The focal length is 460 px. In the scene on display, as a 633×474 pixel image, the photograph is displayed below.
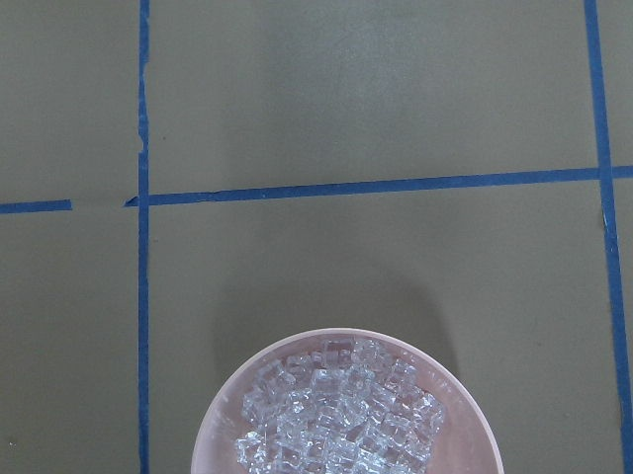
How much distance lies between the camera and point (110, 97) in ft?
1.442

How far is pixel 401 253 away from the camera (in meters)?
0.397

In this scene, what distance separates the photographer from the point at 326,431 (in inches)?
13.55

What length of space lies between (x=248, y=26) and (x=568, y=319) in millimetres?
384

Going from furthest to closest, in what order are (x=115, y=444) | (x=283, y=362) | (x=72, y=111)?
(x=72, y=111), (x=115, y=444), (x=283, y=362)

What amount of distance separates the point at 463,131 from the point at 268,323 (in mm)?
240

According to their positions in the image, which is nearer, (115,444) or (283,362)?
(283,362)

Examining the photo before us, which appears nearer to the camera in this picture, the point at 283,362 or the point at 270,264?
the point at 283,362

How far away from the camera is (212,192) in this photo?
421mm

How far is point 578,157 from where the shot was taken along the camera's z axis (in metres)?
0.386

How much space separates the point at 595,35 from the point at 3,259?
0.579m

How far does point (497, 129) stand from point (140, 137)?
12.77 inches

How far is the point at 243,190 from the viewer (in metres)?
0.418

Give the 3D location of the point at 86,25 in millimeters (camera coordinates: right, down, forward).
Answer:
(-227, -207, 448)

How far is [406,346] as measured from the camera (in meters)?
0.292

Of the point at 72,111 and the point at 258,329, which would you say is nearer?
the point at 258,329

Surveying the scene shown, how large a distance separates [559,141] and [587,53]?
8.1 centimetres

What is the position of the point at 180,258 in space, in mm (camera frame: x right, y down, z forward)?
(-126, 21, 420)

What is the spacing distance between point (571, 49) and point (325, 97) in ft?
0.706

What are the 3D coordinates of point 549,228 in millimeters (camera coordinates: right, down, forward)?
(195, -6, 385)

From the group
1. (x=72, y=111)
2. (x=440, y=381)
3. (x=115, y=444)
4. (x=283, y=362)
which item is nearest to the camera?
(x=440, y=381)

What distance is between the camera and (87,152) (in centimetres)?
43.8

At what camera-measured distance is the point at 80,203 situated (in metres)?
0.435
